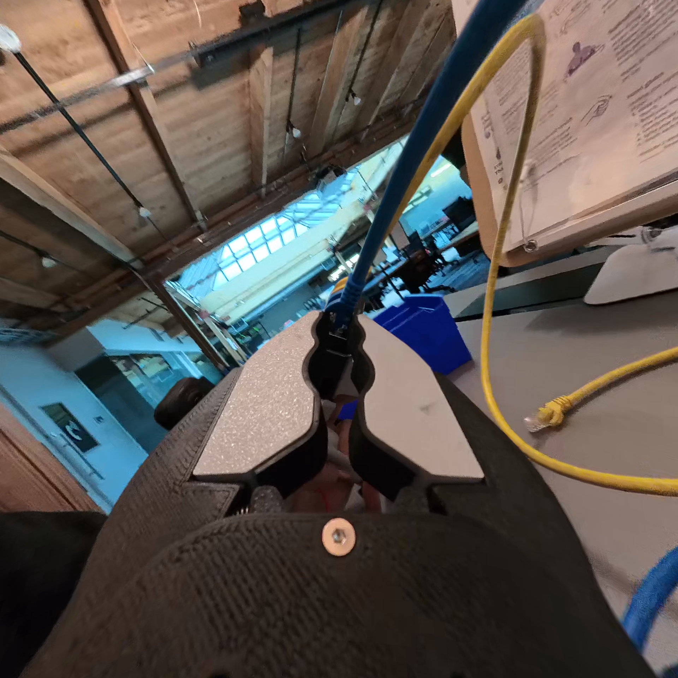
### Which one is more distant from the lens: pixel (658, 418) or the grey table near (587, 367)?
the grey table near (587, 367)

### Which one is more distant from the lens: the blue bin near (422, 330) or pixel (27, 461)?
pixel (27, 461)

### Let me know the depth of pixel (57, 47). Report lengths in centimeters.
about 201.3 centimeters

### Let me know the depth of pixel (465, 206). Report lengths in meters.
about 4.219 meters

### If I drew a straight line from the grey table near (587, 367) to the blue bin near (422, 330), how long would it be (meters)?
about 0.175 meters

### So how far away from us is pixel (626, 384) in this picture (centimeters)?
about 21.9 centimeters

